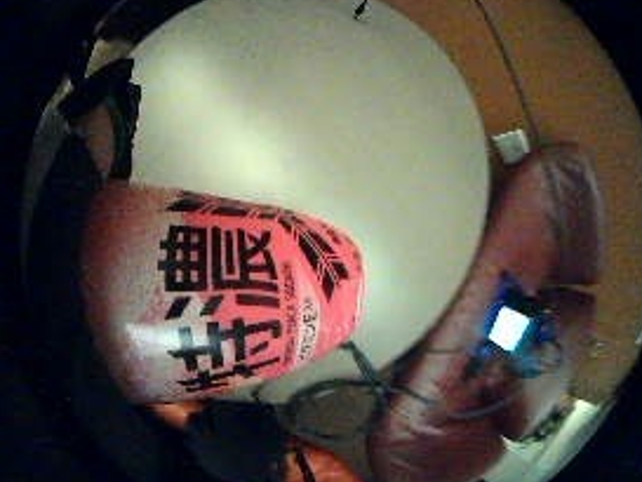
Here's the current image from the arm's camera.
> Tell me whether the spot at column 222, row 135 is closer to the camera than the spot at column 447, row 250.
yes
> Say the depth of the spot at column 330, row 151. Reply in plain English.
The range from the camera to the spot at column 330, row 151 is 7.7 in.
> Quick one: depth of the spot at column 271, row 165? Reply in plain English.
From the lens, the spot at column 271, row 165 is about 7.4 in away.
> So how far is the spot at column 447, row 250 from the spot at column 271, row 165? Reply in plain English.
In the real scene, the spot at column 447, row 250 and the spot at column 271, row 165 are separated by 10.8 in, point to point.
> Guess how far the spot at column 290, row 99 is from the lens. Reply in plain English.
The spot at column 290, row 99 appears at a camera distance of 7.2 in.
